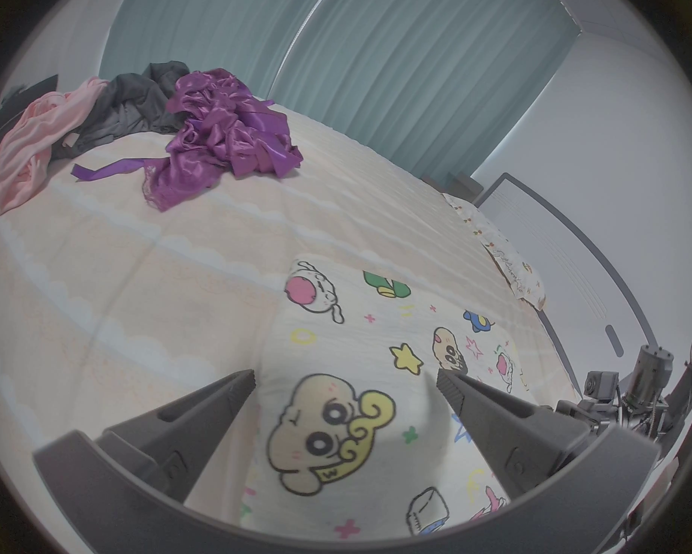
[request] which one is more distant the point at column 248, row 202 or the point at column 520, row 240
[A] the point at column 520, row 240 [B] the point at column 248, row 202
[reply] A
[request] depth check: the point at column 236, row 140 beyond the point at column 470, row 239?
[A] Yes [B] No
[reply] B
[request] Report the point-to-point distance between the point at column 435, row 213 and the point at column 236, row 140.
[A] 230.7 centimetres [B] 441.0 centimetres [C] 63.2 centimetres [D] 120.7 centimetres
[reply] C
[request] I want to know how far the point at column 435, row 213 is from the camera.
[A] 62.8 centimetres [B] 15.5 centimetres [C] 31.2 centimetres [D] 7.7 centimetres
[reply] A
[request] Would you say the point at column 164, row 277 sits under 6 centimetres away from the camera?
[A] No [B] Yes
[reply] A
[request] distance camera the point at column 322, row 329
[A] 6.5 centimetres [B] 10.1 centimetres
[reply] B
